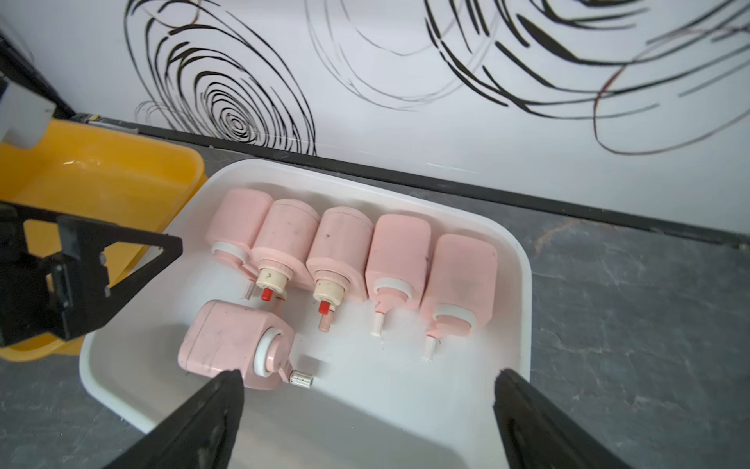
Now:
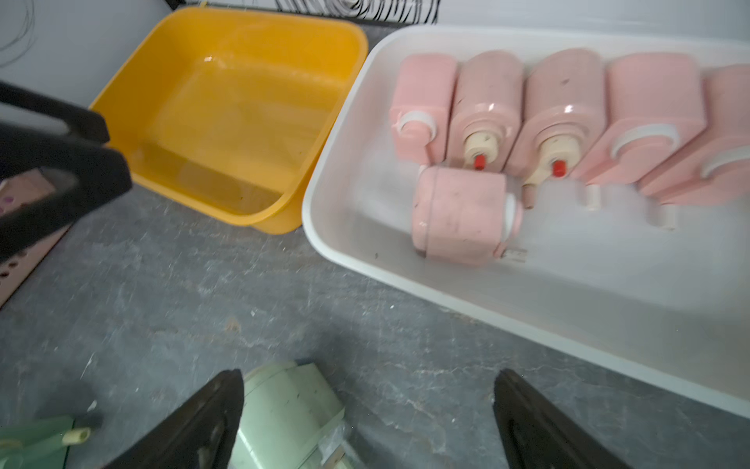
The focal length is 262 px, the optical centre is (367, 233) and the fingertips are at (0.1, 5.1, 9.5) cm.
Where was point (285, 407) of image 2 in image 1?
out of view
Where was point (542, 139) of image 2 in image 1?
[315, 279]
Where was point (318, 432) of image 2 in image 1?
out of view
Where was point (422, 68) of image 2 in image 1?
[237, 204]
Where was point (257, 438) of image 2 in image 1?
out of view
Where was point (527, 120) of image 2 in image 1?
[306, 260]
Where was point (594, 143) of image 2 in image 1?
[363, 282]
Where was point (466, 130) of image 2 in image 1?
[259, 264]
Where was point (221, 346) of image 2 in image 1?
out of view
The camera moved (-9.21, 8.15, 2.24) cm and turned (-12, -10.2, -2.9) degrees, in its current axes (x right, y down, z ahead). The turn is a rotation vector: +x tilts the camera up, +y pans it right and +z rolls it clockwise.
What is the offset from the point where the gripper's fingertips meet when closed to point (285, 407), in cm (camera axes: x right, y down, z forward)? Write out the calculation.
Same point in image 1: out of view, so can't triangulate
Estimated depth ≈ 17.4 cm
Right of the camera ≈ -5.4 cm
Down from the camera ≈ 10.8 cm
Offset = (right, down, depth) − fingertips = (-5.4, 10.8, 17.4) − (0.1, 5.1, 9.5) = (-5.5, 5.7, 7.9) cm
Between the fingers? no
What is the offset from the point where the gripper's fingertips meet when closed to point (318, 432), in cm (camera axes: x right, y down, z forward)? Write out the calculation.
Same point in image 1: out of view, so can't triangulate
Estimated depth ≈ 17.5 cm
Right of the camera ≈ -3.2 cm
Down from the camera ≈ 12.4 cm
Offset = (right, down, depth) − fingertips = (-3.2, 12.4, 17.5) − (0.1, 5.1, 9.5) = (-3.3, 7.3, 8.0) cm
Between the fingers? no
